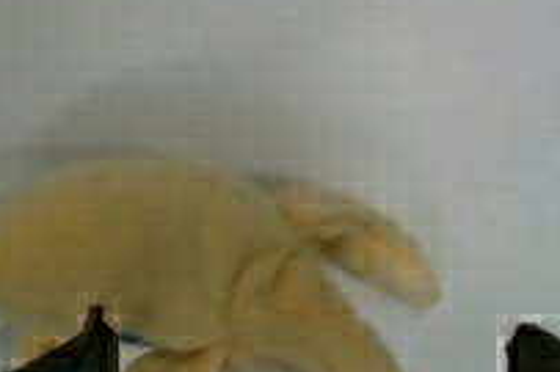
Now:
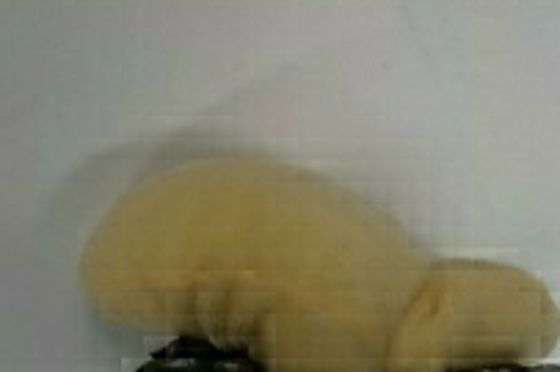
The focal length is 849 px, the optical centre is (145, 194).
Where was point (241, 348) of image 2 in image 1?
on the gripper
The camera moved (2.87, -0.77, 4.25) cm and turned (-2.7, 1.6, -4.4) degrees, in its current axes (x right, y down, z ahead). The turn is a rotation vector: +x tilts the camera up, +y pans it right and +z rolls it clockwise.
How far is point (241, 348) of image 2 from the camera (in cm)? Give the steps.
Same point in image 1: it moves with the camera, so can't triangulate
Depth ≈ 14.6 cm
